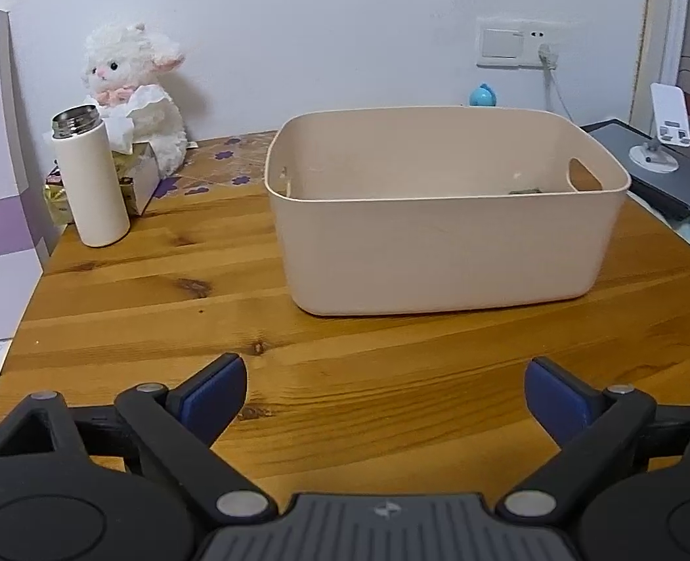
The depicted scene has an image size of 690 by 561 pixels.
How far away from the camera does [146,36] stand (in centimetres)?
59.0

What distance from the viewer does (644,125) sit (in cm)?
90.2

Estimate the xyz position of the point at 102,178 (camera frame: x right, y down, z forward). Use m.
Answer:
(-0.270, -0.107, 0.487)

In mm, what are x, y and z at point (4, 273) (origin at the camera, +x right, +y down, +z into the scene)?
(-584, 1, 692)

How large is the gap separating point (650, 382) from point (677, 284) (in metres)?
0.155

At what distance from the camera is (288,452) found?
0.310 m

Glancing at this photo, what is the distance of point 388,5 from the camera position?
69.5 cm

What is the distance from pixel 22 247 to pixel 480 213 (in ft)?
2.345

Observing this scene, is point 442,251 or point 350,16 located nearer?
point 442,251

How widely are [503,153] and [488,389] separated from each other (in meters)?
0.287

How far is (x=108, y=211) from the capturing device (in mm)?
508

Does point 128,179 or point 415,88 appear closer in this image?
point 128,179

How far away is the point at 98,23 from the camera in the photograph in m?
0.615

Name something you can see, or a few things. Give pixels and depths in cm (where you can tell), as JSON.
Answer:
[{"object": "plush lamb", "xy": [134, 90], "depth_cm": 59.6}, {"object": "wooden table", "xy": [177, 301], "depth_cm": 44.0}, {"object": "tissue box", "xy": [138, 173], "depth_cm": 56.5}, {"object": "dark scrap", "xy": [526, 191]}, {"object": "beige plastic bin", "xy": [446, 222], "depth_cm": 33.7}, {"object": "white flask", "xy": [90, 179], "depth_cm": 47.5}]

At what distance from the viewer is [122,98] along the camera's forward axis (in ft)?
1.946

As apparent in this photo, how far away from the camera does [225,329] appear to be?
40.9cm

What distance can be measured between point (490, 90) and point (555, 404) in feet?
2.401

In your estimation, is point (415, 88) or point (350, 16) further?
point (415, 88)
